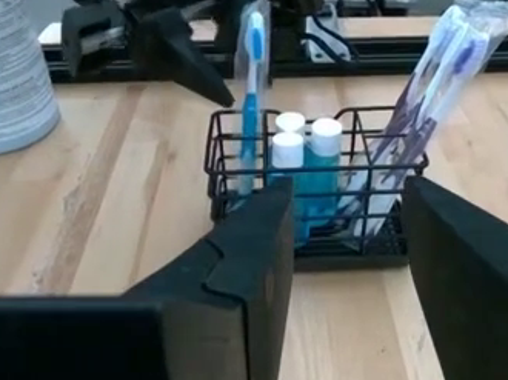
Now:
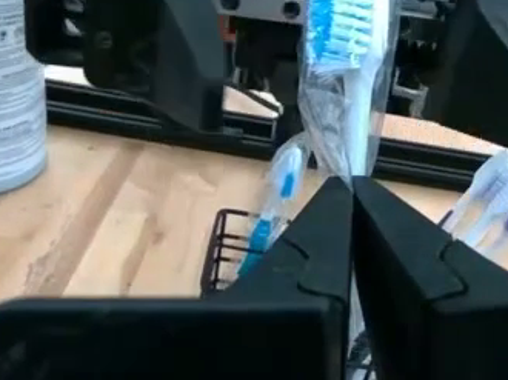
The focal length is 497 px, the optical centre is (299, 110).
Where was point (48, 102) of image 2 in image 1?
[48, 62]
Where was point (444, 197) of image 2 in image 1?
hidden
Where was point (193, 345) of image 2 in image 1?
on the gripper
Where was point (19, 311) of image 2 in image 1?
on the gripper
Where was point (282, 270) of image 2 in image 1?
on the gripper
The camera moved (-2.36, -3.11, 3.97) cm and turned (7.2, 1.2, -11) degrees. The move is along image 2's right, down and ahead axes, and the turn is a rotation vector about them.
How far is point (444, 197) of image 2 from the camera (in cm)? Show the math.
Match in image 1: hidden, so can't triangulate
Depth by eye ≈ 58.3 cm
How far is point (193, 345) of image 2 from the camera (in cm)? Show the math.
Match in image 1: it moves with the camera, so can't triangulate
Depth by eye ≈ 3.5 cm
